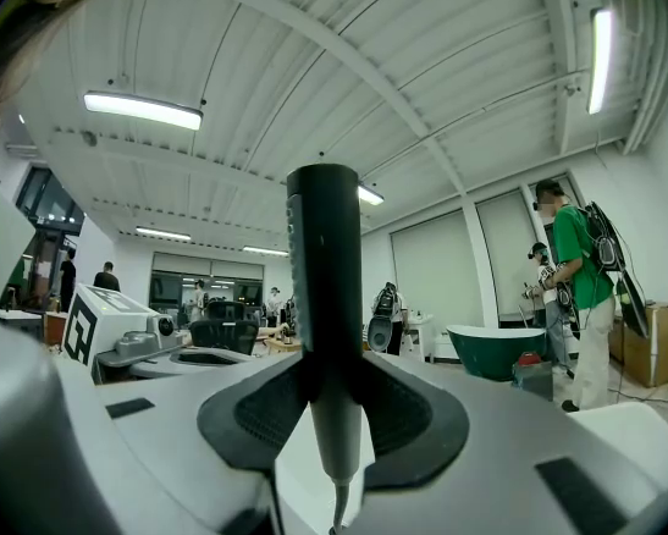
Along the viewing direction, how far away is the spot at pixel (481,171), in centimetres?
224.8 centimetres from the camera.
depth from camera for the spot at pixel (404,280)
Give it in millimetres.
3579 millimetres or so.
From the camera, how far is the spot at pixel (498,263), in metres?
It's 2.314 metres away.
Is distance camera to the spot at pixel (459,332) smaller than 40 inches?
No.
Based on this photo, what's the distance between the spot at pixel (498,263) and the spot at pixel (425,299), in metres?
Straight line: 1.412 metres.
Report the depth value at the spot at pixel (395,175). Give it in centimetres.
Depth: 254.2 centimetres.
